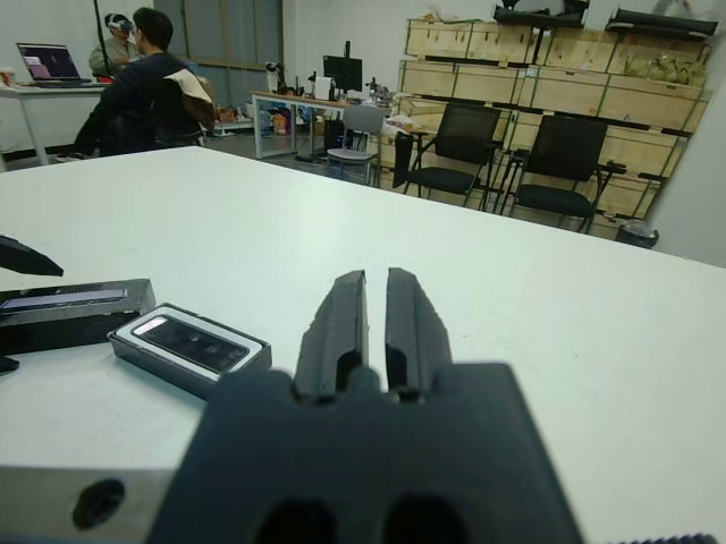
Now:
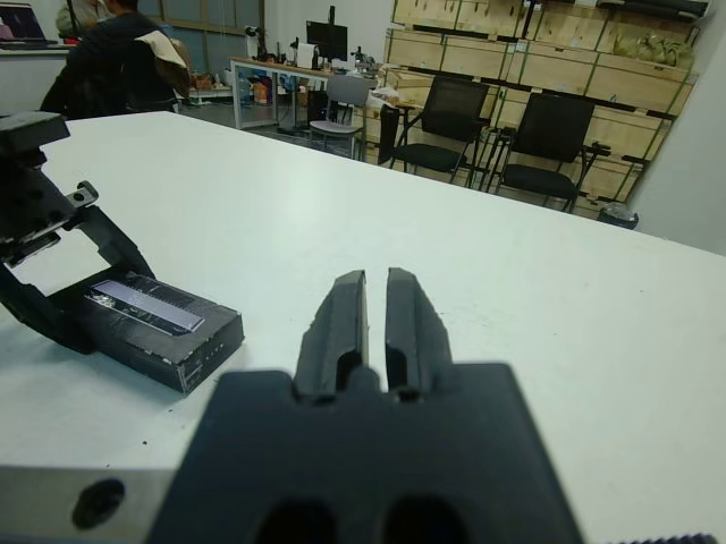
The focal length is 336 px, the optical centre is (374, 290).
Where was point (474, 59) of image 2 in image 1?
[486, 85]
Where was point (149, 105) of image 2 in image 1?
[176, 139]
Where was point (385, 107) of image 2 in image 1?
[399, 133]
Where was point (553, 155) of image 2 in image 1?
[567, 175]
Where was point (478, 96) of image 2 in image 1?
[490, 120]
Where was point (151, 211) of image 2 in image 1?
[180, 239]
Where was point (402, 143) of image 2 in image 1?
[416, 167]
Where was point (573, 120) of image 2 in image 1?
[586, 140]
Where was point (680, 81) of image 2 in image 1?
[693, 98]
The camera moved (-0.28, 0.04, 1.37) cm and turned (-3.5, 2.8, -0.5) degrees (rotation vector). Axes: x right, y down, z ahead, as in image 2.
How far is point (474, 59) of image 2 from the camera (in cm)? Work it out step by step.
Match in image 1: (486, 85)
Lens distortion: small
Corrected for the turn = (486, 85) rotated by (3.5, -2.8, 0.5) degrees = (474, 60)
Disparity in y = 60 - 59 = 1 px, too small to triangulate
Depth by eye ≈ 242.6 cm
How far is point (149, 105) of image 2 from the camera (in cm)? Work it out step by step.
Match in image 1: (176, 139)
Lens distortion: small
Corrected for the turn = (176, 139) rotated by (3.5, -2.8, 0.5) degrees = (148, 106)
Disparity in x = 148 - 149 = -1 px, too small to triangulate
Depth by eye ≈ 195.3 cm
